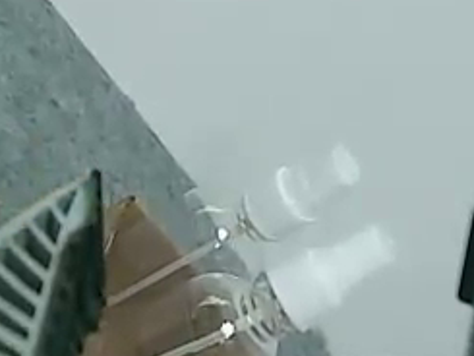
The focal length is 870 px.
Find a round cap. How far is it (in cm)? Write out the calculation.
Position in the image: (312, 283)
Opposite edges: (281, 303), (386, 233)
Span in pixels = sqrt((386 - 281)**2 + (303 - 233)**2) = 126 px
Physical span ~ 4.0 cm
Depth = focal length * physical span / span in pixels = 870 * 4.0 / 126 = 27.6 cm
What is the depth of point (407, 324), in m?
0.55
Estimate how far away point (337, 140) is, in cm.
50.6
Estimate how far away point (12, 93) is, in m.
0.42
